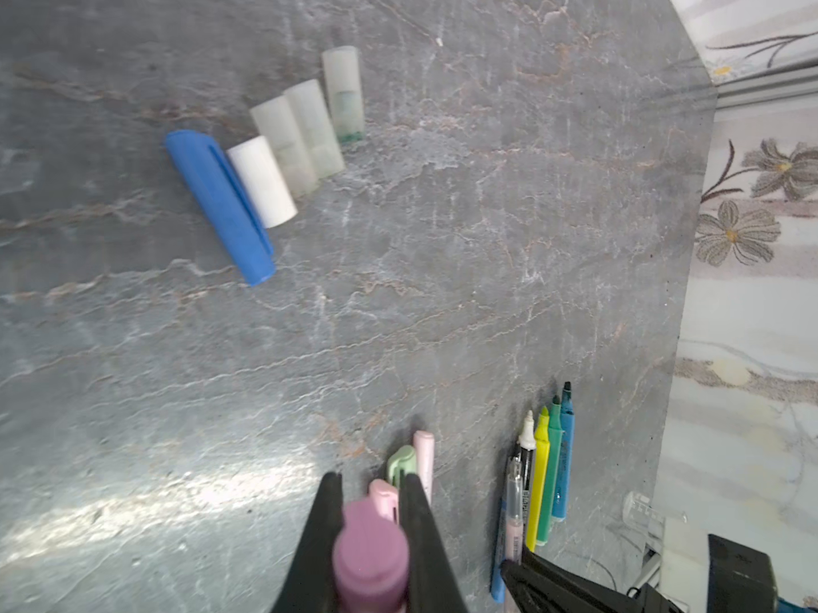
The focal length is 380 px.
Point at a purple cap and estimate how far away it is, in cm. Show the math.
Location: (369, 552)
Edges: (333, 554), (408, 557)
Size in the image = √((408 − 333)² + (557 − 554)²) = 75 px
Actual size ≈ 1.2 cm
Depth = focal length × actual size / size in the image = 380 × 1.2 / 75 = 6.1 cm
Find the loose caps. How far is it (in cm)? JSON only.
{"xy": [284, 142], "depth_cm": 15.0}
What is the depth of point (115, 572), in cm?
14.1
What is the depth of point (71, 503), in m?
0.13
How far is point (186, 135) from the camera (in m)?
0.13
